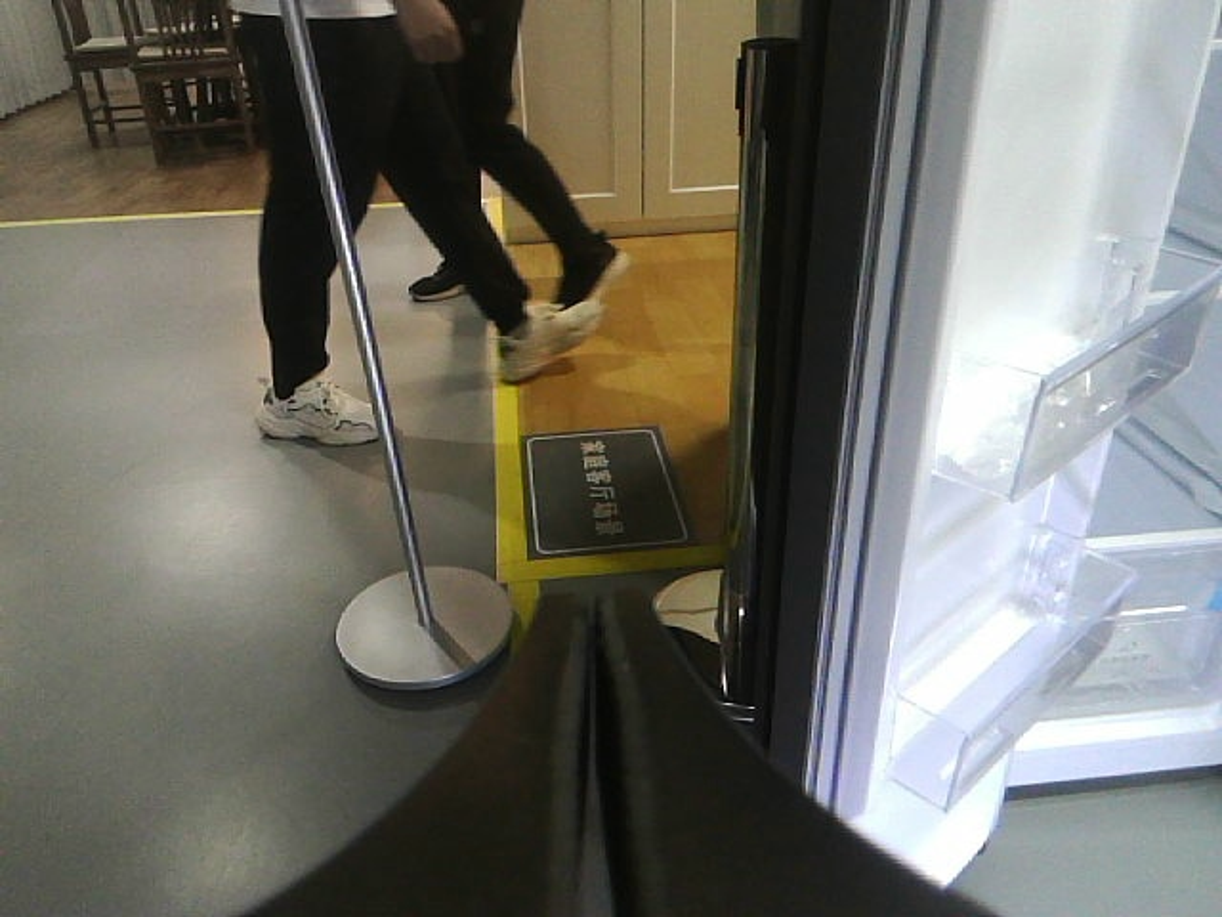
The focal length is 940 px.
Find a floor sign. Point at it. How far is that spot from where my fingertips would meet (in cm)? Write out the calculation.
Where the fingertips would meet: at (591, 653), depth ~ 12.0 cm
Floor sign: at (602, 490), depth ~ 188.8 cm
Forward = object depth - fingertip depth = 188.8 - 12.0 = 176.8 cm
Right of the fingertips ~ 2.5 cm
Down from the fingertips ~ 11.5 cm
Total distance = sqrt(forward**2 + right**2 + down**2) = sqrt(176.8**2 + 2.5**2 + 11.5**2) = 177.2 cm
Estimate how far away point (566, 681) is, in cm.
9.2
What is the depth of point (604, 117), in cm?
313.6
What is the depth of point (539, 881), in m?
0.06
